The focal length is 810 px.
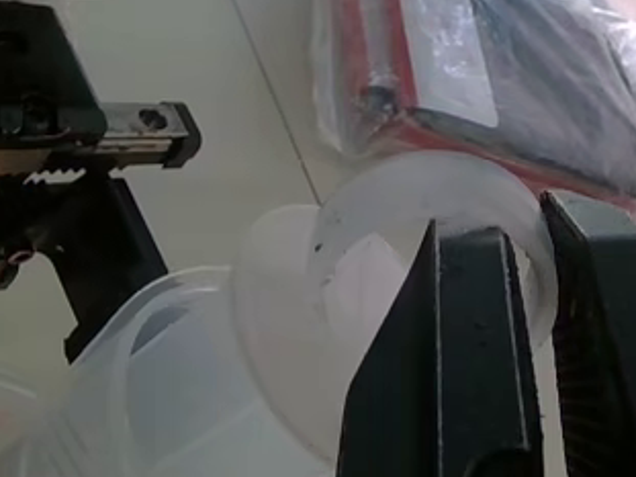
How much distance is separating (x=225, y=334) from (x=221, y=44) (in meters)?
0.409

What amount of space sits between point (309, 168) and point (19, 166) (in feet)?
1.137

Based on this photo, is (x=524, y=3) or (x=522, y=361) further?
(x=524, y=3)

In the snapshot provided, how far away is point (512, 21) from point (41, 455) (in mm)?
443

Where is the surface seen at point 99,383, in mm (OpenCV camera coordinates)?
(-36, 24, 143)

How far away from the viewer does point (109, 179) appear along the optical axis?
175 millimetres

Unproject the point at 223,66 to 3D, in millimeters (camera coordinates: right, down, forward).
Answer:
(-57, -107, 505)

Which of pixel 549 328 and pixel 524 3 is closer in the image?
pixel 549 328

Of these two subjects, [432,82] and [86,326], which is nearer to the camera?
[86,326]

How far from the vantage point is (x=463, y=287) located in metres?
0.074

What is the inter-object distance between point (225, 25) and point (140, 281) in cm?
38.6

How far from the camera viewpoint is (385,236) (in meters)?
0.100

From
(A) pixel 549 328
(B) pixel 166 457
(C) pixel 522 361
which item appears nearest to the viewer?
(C) pixel 522 361

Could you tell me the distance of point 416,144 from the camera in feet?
1.490

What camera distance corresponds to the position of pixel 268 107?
0.506 meters

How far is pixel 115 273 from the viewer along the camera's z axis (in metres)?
0.174

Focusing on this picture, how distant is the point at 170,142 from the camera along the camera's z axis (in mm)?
177

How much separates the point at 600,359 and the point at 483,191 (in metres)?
0.034

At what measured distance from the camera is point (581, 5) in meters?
0.578

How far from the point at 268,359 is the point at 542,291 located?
0.046 meters

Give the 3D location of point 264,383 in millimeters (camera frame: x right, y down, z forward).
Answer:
(-7, 21, 119)

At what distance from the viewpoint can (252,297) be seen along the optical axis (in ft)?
0.407

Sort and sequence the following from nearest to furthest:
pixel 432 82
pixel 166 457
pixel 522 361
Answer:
pixel 522 361 < pixel 166 457 < pixel 432 82
